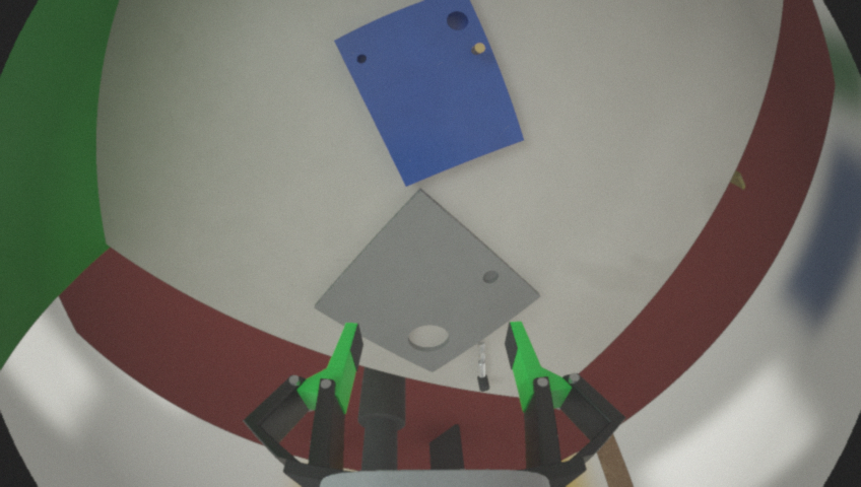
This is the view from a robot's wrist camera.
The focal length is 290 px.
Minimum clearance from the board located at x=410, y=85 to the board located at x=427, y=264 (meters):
0.01
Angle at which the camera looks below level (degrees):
60
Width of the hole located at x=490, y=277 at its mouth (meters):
0.02
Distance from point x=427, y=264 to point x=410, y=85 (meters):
0.17
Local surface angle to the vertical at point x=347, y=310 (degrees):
90
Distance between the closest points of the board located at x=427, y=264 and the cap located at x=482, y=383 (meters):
0.07
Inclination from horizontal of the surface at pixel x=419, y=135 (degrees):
0
